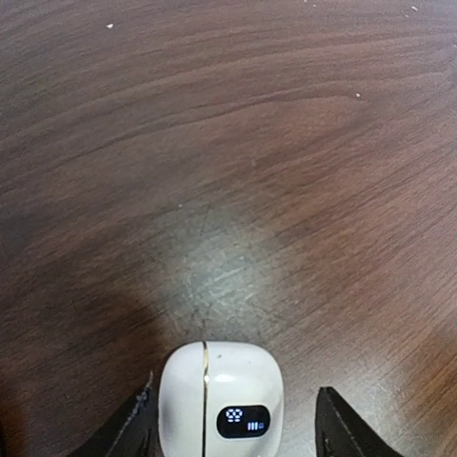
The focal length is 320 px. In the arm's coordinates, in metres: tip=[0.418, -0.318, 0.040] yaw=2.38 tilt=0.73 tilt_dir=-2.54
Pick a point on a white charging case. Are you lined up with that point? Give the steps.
White charging case: at (220, 400)
Spot straight below the gripper: (234, 402)
Gap right in the image: about -0.005 m
Gap up in the image: about 0.001 m
Image right, in the arm's axes = (cos(yaw), sin(yaw)) = (cos(2.38), sin(2.38)) = (-0.724, 0.690)
Image up, in the arm's axes = (-sin(yaw), cos(yaw)) = (-0.690, -0.724)
Move = gap right * image right + gap up * image up = -0.005 * (-0.724, 0.690) + 0.001 * (-0.690, -0.724) = (0.003, -0.004) m
Goal = tip + move = (0.418, -0.318) + (0.003, -0.004) = (0.421, -0.322) m
Length of the move = sqrt(0.003^2 + (-0.004)^2) = 0.005 m
Lined up (within 0.02 m)? 0.005 < 0.02, so yes
